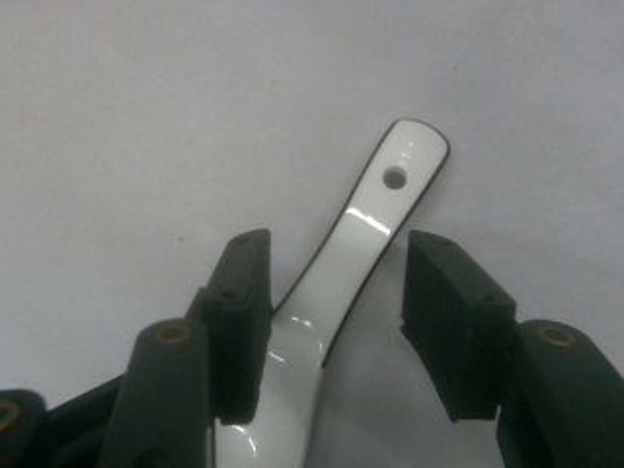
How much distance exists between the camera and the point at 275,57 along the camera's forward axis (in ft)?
0.42

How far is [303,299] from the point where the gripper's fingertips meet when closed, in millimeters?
14

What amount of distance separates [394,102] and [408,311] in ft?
0.20

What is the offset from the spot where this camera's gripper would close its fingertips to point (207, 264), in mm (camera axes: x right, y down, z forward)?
(-36, 2, 11)

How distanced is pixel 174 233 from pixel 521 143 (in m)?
0.10

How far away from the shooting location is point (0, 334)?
130 millimetres

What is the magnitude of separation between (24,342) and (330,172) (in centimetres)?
10.8

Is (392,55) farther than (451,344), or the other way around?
(392,55)

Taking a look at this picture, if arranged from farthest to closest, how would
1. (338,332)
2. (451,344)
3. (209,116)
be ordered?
(209,116)
(338,332)
(451,344)

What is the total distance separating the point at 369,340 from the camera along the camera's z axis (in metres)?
0.12

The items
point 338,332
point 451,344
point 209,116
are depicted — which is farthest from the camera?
point 209,116

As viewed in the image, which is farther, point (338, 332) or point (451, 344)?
point (338, 332)

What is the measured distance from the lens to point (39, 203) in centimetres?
13.2

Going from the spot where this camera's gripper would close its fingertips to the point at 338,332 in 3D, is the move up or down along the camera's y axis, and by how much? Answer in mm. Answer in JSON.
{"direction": "down", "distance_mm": 18}

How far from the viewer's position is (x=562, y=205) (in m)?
0.12

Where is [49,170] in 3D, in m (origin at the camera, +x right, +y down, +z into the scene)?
(-0.084, -0.020, 0.133)

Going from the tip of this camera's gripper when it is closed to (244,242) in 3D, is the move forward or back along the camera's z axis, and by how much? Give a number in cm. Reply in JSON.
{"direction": "back", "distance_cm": 2.2}

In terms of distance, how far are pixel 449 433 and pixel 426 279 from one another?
0.06m

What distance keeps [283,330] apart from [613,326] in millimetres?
85

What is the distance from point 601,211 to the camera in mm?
114

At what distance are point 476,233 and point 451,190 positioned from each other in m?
0.01

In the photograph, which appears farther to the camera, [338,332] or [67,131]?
[67,131]

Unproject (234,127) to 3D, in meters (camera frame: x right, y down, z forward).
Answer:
(-0.023, -0.032, 0.127)

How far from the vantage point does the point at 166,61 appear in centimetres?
13.1

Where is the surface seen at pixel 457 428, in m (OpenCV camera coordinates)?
(0.038, 0.051, 0.113)

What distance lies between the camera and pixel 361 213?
0.11 meters

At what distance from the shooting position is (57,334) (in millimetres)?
128
